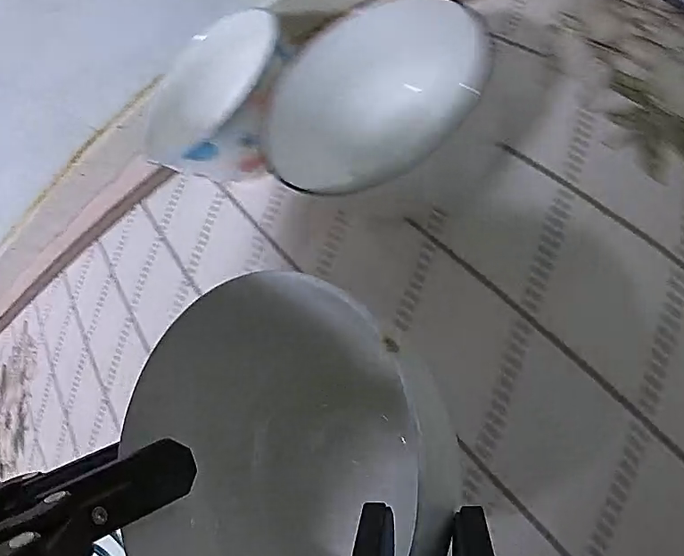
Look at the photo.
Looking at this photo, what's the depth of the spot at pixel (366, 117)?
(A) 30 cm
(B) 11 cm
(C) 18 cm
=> A
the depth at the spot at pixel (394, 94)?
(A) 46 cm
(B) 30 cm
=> B
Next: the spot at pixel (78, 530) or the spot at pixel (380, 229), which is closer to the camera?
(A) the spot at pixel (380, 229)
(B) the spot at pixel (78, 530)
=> B
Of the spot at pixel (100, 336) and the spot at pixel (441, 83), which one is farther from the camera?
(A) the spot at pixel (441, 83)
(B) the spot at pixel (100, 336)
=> B
